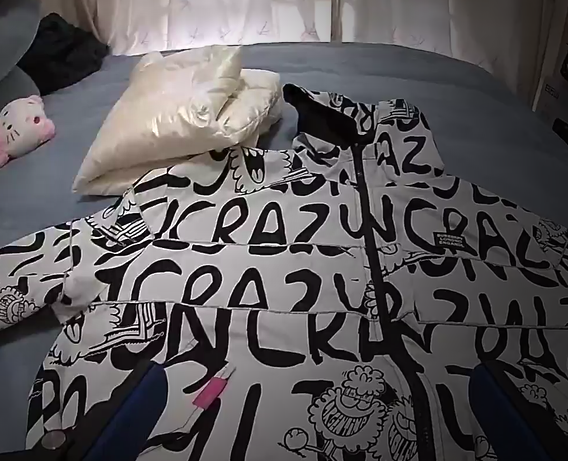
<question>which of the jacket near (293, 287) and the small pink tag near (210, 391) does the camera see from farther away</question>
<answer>The jacket.</answer>
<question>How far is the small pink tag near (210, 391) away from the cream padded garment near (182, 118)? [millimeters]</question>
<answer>Approximately 353 mm.</answer>
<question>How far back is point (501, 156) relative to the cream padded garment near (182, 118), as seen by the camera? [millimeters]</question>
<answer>Approximately 138 mm.</answer>
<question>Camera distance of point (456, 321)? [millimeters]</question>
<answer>Approximately 325 mm.</answer>
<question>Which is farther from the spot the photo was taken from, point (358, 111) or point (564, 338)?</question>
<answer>Point (358, 111).</answer>
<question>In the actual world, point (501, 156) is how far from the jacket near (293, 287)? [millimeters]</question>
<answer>Approximately 518 mm.</answer>
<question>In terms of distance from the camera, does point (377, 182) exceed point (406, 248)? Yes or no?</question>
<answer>Yes.</answer>
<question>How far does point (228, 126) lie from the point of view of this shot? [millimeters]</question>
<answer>Approximately 481 mm.</answer>
